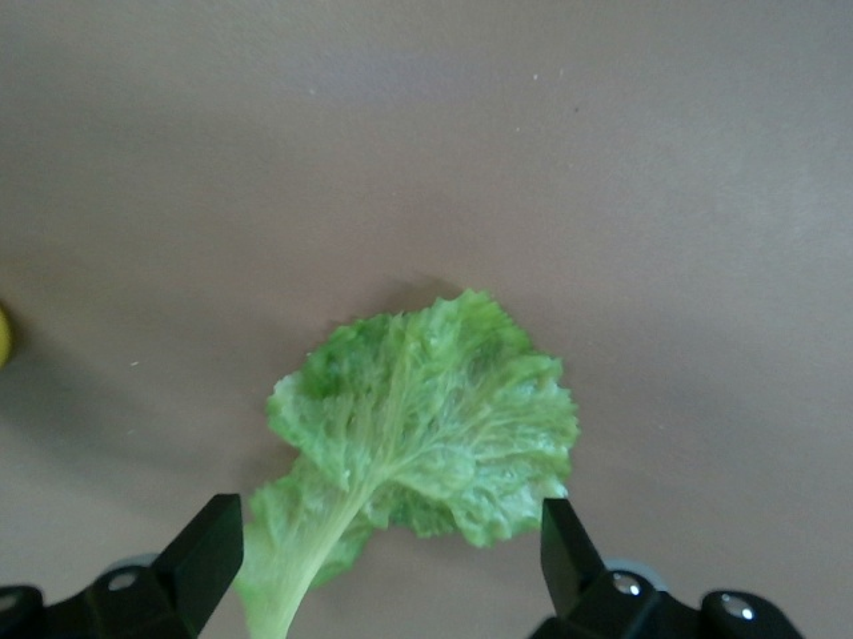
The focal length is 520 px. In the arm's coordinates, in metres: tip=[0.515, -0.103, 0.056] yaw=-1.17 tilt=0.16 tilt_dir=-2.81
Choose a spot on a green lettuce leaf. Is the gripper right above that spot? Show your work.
Green lettuce leaf: at (431, 422)
Spot straight below the gripper: (402, 448)
Gap right in the image ≈ 0.012 m
Gap up in the image ≈ 0.010 m
Image right, in the arm's axes = (cos(yaw), sin(yaw)) = (cos(-1.17), sin(-1.17)) = (0.390, -0.921)
Image up, in the arm's axes = (-sin(yaw), cos(yaw)) = (0.921, 0.390)
Move = gap right * image right + gap up * image up = 0.012 * (0.390, -0.921) + 0.010 * (0.921, 0.390) = (0.014, -0.007) m
Target = tip + move = (0.515, -0.103) + (0.014, -0.007) = (0.529, -0.110) m
Length of the move = sqrt(0.014^2 + (-0.007)^2) = 0.016 m
Lined up (within 0.02 m)? 0.016 < 0.02, so yes
